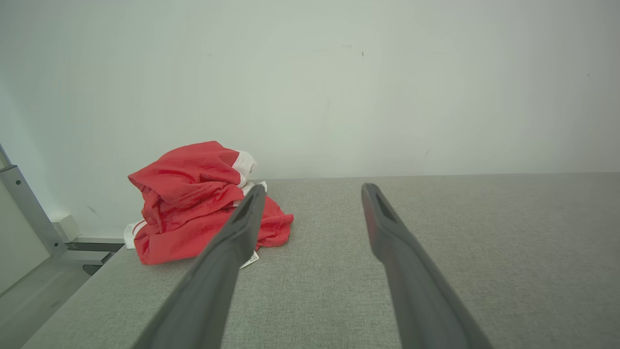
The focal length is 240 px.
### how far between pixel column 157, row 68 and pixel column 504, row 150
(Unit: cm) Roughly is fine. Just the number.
93

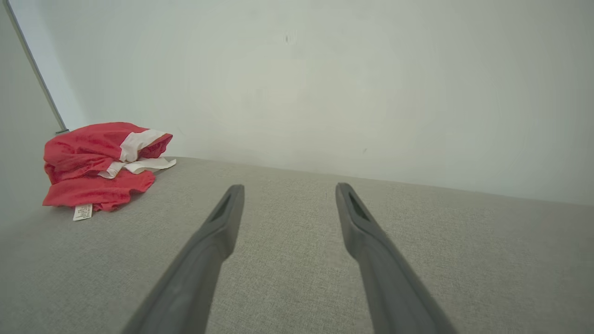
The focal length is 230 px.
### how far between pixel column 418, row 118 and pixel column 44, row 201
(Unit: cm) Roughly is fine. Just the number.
71

